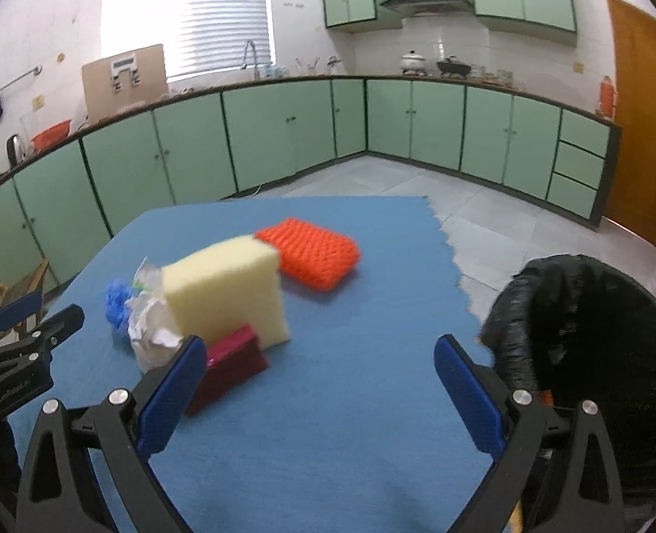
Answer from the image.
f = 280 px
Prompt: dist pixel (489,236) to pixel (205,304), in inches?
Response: 55.9 in

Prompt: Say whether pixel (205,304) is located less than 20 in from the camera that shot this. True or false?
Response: True

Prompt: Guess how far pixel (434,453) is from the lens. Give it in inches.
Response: 5.7 in

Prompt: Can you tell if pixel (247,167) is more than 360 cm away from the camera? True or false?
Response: False

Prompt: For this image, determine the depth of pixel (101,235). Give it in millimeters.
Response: 1165 mm

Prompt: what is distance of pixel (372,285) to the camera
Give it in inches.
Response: 11.1 in

